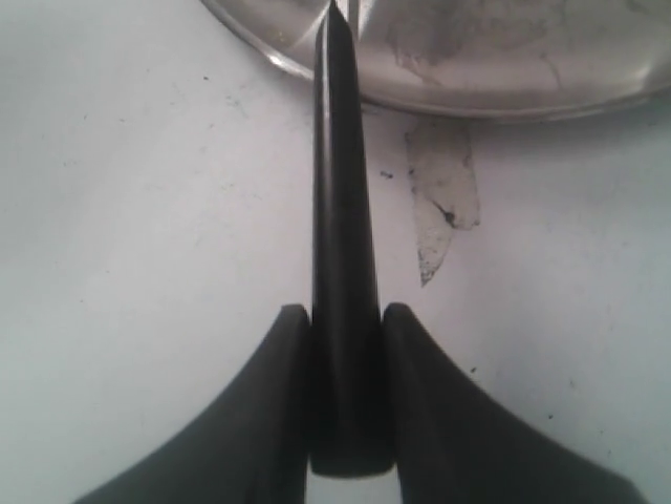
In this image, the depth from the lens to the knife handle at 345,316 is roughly 115 millimeters.
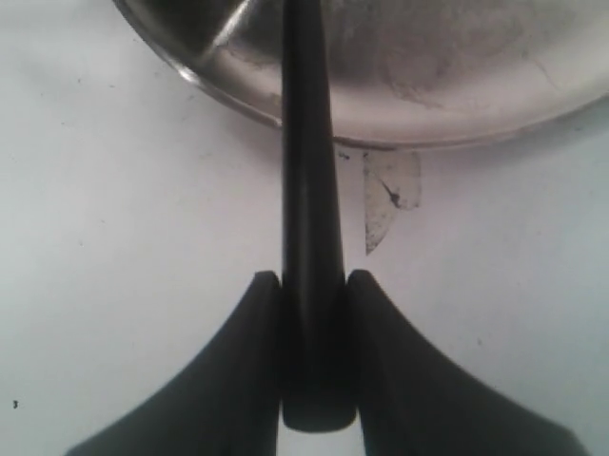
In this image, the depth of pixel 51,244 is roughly 185 millimeters.
